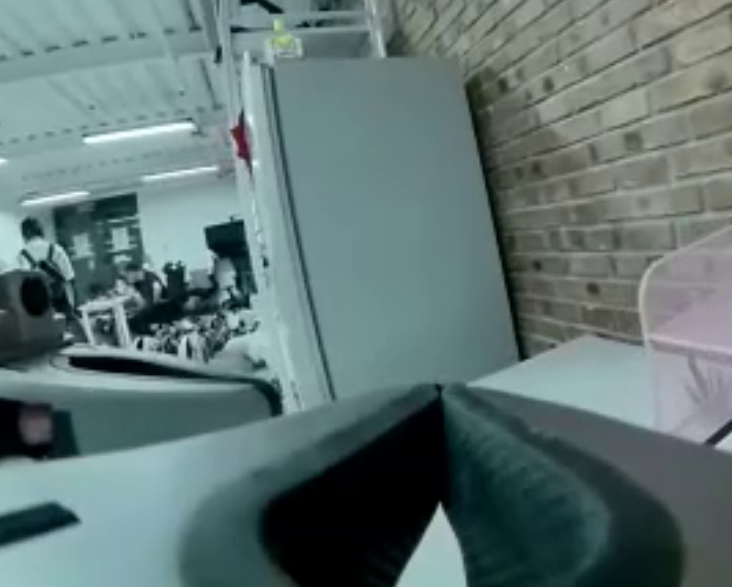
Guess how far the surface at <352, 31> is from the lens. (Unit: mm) 1381 millimetres
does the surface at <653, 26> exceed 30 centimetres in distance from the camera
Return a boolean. true
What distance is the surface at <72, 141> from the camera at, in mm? 3393 millimetres
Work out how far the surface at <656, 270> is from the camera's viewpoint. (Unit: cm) 24.0 centimetres
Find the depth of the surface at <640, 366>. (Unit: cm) 65.6 centimetres
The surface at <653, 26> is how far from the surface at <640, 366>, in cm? 59.3 centimetres
